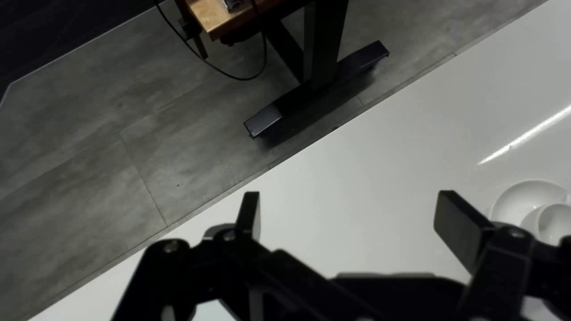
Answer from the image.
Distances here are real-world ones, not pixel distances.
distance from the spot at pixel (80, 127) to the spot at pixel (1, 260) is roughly 22.7in
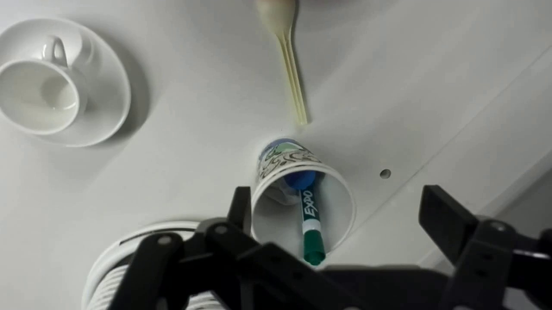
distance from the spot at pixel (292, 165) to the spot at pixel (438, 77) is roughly 8.3in
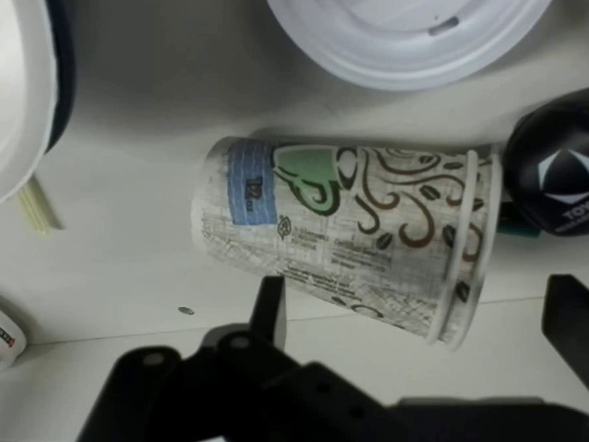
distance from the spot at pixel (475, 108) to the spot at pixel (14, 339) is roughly 19.1in
